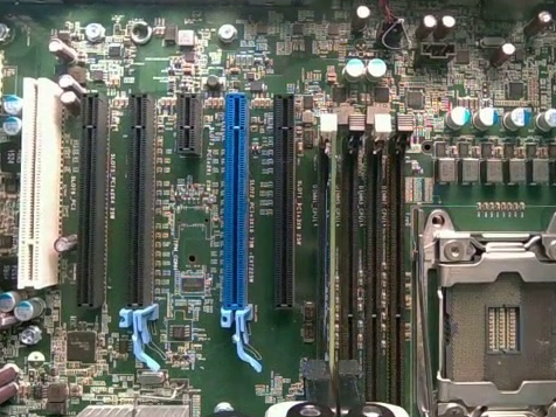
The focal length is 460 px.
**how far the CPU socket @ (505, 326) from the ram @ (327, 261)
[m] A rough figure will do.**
0.08

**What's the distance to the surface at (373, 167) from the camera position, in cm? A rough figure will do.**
20

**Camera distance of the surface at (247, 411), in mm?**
201

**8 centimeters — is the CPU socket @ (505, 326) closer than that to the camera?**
no

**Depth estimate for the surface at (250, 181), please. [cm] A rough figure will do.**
20

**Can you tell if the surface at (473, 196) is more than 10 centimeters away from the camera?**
yes

